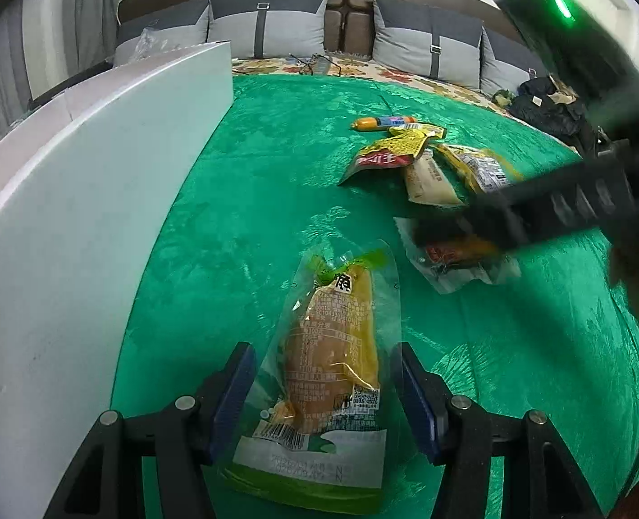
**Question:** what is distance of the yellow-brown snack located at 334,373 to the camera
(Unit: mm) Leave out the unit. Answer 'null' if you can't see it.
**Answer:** 101

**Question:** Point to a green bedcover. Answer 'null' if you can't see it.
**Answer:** 273,202

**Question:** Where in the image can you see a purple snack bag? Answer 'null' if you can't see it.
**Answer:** null

